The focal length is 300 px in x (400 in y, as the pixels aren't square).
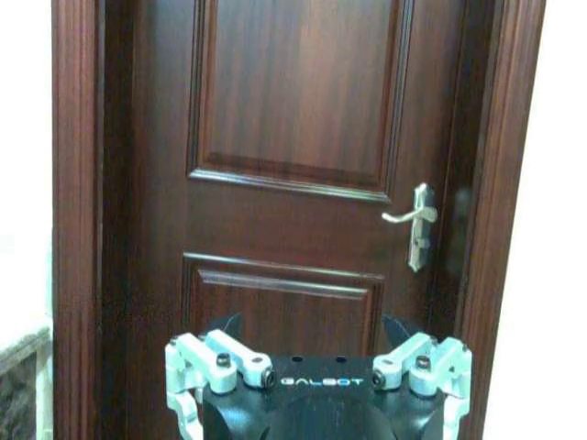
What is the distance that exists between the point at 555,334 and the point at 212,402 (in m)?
0.705

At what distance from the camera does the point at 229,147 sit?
612 mm

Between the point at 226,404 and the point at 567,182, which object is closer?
the point at 226,404

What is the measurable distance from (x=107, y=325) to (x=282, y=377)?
0.563m

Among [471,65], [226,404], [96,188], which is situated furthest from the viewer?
[471,65]

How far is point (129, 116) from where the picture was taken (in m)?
0.585

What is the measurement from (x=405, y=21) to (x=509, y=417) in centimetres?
62.3

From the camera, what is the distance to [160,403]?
2.180 feet

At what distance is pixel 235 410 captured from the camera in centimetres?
11.7

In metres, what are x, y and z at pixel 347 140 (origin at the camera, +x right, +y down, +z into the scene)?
(0.106, -0.129, 0.619)

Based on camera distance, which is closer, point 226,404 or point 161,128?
point 226,404

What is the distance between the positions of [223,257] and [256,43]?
0.332 meters

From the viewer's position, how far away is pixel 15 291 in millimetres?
522

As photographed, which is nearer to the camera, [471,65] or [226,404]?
[226,404]

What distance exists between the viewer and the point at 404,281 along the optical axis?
0.648 metres

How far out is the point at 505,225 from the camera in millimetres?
529

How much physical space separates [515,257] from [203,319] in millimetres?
627

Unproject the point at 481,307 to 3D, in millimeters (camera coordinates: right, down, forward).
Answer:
(340, 114, 543)

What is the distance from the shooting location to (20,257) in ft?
1.702

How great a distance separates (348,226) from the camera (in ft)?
2.081

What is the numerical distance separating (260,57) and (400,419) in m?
0.584

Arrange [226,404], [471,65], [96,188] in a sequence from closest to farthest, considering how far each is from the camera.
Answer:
[226,404]
[96,188]
[471,65]

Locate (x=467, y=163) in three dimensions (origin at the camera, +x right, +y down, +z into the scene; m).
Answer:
(0.326, -0.086, 0.565)
